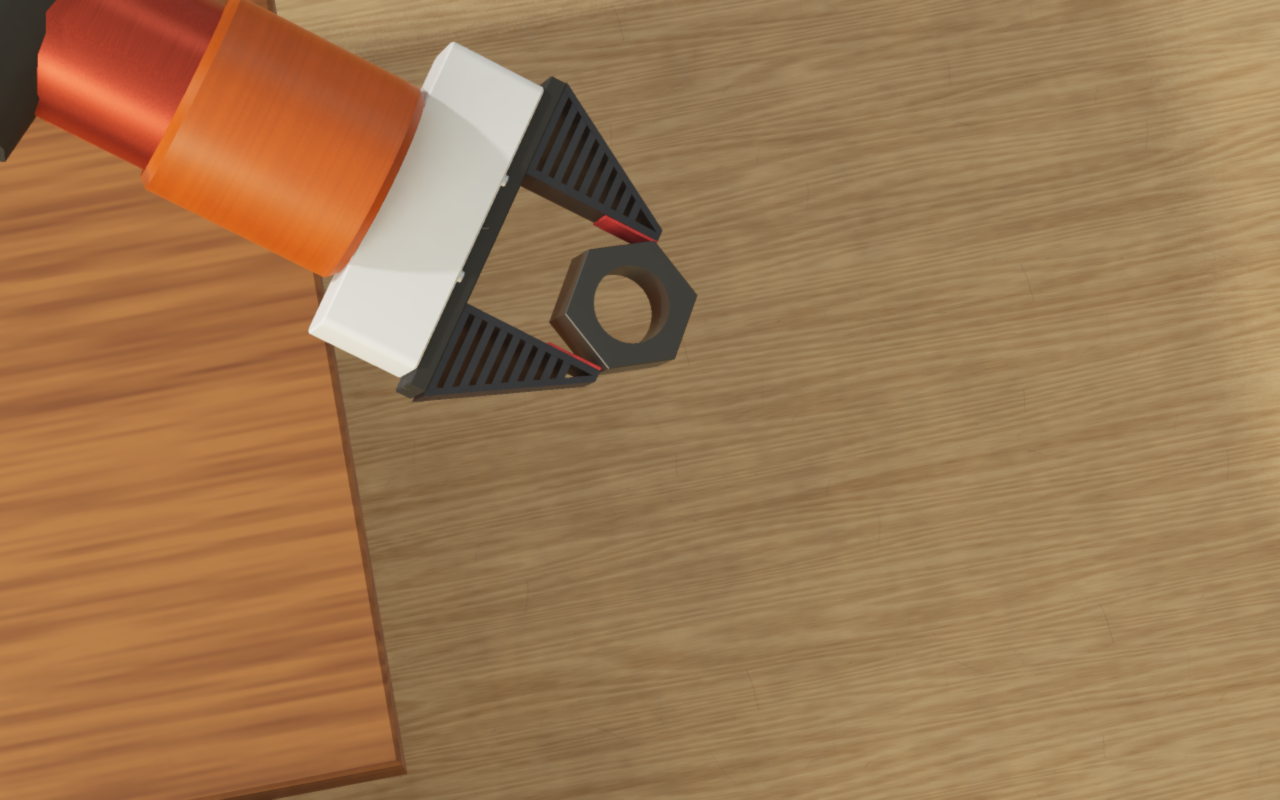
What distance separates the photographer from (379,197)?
3.109 feet

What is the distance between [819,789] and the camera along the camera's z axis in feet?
6.232

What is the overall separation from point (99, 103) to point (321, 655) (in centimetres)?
35.7

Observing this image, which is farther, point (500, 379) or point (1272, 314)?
point (1272, 314)

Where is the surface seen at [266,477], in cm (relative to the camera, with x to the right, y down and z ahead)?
(-15.1, 3.1, 125.7)

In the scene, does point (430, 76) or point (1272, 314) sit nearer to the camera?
point (430, 76)

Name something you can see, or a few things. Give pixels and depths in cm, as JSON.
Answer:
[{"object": "nut", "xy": [660, 293], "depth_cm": 99.7}]

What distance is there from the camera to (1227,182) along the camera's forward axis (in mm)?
1998

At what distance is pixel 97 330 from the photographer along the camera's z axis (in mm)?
1273

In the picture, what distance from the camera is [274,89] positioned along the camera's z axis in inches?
36.99

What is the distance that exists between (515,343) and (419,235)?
4.6cm

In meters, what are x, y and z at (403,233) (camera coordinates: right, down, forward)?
(-0.073, -0.052, 0.966)

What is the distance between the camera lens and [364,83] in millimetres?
954

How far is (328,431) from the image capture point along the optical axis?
1.262 m

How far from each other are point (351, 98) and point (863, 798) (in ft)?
3.384

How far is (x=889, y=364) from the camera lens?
196.8 centimetres

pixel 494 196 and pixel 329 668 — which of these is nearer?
pixel 494 196

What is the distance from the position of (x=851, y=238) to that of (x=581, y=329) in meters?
1.022
